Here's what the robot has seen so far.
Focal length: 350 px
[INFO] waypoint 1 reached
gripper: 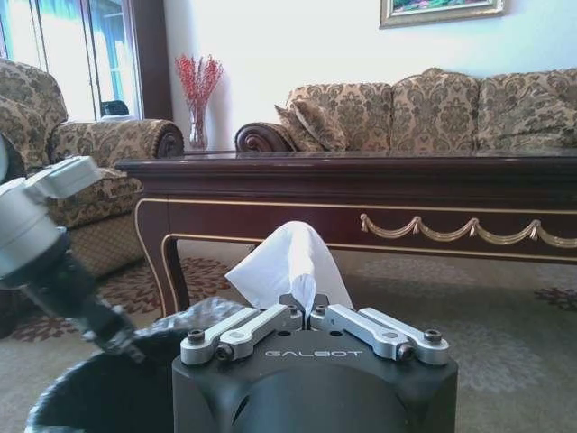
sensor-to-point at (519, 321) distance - 105 cm
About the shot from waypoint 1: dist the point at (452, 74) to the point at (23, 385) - 260 cm
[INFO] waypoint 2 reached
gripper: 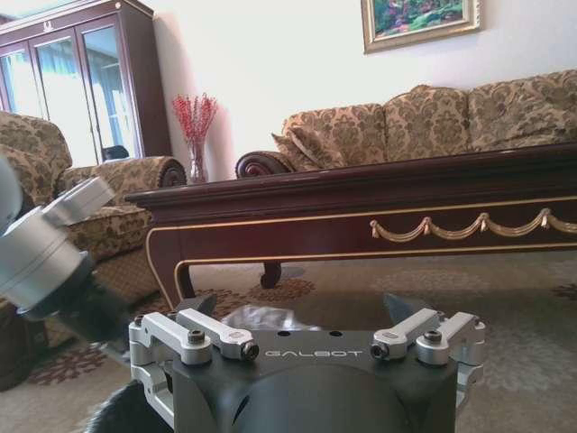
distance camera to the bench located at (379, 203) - 76 cm
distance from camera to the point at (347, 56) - 268 cm
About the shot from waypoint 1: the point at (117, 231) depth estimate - 144 cm
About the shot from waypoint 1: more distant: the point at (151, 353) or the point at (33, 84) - the point at (33, 84)
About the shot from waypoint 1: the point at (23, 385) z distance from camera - 81 cm
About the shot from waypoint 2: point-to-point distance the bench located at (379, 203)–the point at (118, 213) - 102 cm
